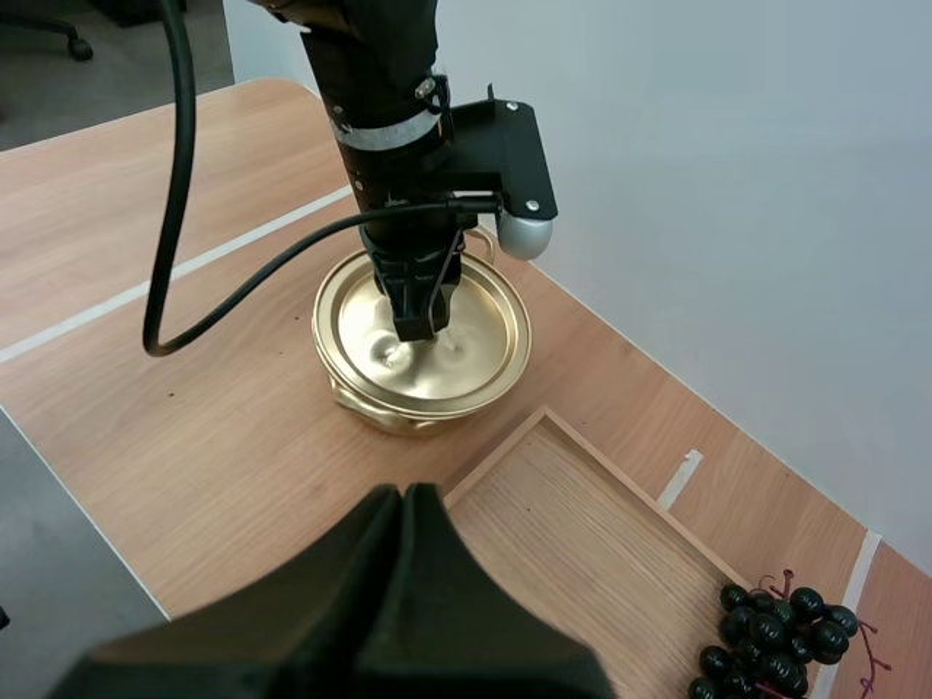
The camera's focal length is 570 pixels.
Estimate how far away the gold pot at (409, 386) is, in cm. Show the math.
True span ≈ 16.4 cm
Edges: (314, 340), (530, 346)
Span in the image = √((530 - 314)² + (346 - 340)²) = 216 px
Distance from the camera = focal length · true span / span in the image = 570 · 16.4 / 216 = 43.3 cm
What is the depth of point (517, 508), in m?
0.436
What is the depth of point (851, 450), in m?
0.479
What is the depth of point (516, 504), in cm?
43.9
